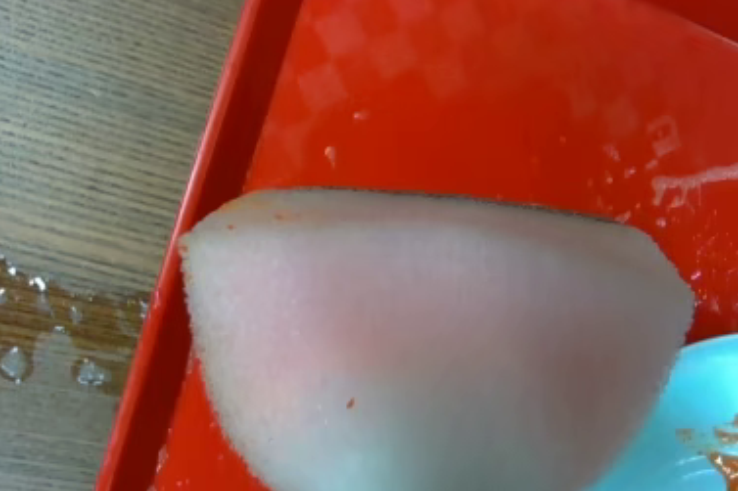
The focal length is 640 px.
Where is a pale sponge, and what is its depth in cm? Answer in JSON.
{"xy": [439, 335], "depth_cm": 7.5}
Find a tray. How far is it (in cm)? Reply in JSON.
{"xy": [556, 67], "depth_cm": 21.0}
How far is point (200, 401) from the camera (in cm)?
19.8
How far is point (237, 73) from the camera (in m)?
0.177
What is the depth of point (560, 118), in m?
0.212
